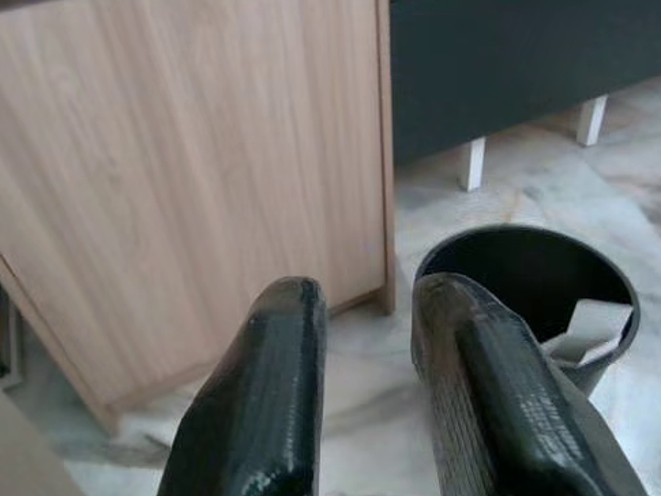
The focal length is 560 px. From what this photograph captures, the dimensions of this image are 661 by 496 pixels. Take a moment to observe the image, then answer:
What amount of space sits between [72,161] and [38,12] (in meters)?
0.168

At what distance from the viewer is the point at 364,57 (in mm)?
760

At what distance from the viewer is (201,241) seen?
31.98 inches

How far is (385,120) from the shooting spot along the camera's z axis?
2.758 feet

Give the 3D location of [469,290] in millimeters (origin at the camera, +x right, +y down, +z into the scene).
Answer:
(22, 7, 87)

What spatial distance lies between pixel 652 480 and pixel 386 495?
1.331 ft

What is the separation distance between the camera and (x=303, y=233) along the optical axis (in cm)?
89.4

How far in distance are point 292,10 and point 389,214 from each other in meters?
0.396

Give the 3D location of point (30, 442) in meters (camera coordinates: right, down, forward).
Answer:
(-0.303, 0.196, 0.557)

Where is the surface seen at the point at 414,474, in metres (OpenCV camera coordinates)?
(0.132, 0.352, 0.858)

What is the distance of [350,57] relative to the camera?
749 mm

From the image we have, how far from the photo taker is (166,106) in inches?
26.42

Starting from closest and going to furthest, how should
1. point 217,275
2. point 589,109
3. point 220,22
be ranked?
point 220,22
point 217,275
point 589,109

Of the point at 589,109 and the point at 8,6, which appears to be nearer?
the point at 8,6

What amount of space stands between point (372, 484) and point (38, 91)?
2.303 ft

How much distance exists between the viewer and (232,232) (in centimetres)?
82.9

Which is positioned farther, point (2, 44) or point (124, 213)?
point (124, 213)

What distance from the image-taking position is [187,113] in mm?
688

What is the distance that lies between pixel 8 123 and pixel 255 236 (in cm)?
36.4

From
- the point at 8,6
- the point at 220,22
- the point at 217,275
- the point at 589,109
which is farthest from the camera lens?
the point at 589,109

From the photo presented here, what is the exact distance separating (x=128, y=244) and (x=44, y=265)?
108 mm

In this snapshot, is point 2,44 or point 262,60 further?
point 262,60

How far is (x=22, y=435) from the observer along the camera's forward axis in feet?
1.793
